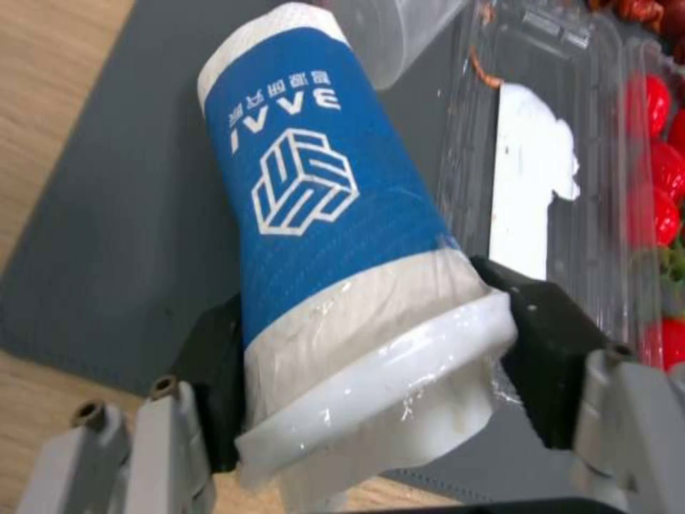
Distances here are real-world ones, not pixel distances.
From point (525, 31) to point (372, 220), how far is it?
0.182 metres

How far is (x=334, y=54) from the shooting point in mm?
129

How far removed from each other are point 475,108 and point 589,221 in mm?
79

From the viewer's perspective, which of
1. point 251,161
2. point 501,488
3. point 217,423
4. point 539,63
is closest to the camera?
point 217,423

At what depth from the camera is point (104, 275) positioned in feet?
0.429

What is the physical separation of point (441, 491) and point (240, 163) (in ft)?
0.413

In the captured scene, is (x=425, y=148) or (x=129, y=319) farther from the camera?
(x=425, y=148)

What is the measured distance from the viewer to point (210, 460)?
0.089 metres

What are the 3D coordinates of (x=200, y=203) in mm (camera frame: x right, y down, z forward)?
(-58, -18, 146)

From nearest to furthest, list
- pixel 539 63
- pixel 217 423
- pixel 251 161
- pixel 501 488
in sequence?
pixel 217 423 → pixel 251 161 → pixel 501 488 → pixel 539 63

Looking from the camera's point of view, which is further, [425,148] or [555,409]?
[425,148]

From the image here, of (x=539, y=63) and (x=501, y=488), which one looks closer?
(x=501, y=488)

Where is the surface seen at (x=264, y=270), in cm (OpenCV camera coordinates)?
(-2.2, 0.3, 9.9)

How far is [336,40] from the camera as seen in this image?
137mm

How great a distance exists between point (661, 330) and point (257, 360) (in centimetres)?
20.9

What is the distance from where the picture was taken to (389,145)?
0.382 feet

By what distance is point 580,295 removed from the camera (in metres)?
0.181

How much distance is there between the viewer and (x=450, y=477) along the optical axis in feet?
0.478

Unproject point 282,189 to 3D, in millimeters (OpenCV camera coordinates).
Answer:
(-18, -16, 107)

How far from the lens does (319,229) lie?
0.099m

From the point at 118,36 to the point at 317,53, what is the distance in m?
0.097

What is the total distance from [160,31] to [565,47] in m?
0.233

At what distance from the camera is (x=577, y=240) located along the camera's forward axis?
0.188 m
